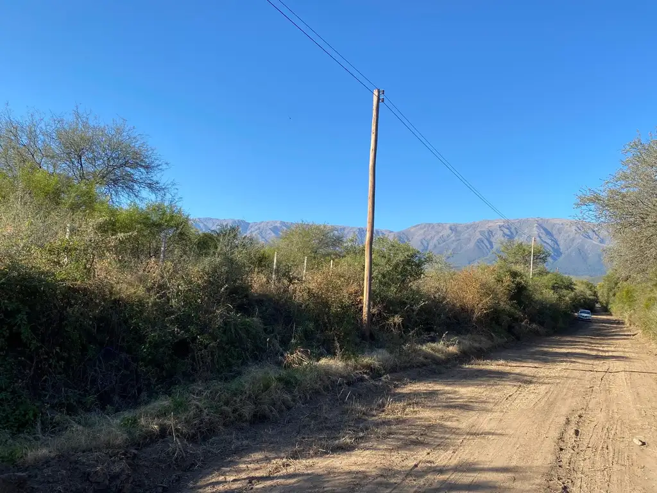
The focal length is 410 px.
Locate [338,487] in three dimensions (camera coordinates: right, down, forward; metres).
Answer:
(0.10, 2.45, 4.12)

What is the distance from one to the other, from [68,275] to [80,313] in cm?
73

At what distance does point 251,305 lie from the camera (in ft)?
36.6

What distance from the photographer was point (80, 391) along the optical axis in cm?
622

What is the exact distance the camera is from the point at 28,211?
9789mm

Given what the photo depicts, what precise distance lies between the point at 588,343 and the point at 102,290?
23.5 metres

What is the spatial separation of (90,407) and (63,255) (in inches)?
119

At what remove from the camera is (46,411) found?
5.42 meters

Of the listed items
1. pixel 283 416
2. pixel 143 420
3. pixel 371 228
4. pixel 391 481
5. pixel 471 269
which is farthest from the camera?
pixel 471 269

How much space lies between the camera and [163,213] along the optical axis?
1580 centimetres

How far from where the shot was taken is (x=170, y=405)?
19.0 ft

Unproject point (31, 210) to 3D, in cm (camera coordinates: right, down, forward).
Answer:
(-746, -91, 1018)

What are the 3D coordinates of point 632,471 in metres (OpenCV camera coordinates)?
(3.62, 2.67, 4.81)

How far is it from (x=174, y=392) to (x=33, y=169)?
44.2ft

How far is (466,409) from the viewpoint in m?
7.28

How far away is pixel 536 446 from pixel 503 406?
2.14m

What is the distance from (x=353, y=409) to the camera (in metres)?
6.98

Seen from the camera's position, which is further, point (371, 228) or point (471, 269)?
point (471, 269)

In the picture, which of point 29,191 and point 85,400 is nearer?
point 85,400

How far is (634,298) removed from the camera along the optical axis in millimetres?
32656

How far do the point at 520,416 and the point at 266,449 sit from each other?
14.7ft

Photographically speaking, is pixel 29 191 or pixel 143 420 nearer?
pixel 143 420

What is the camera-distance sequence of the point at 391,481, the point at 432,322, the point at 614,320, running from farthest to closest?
the point at 614,320 → the point at 432,322 → the point at 391,481
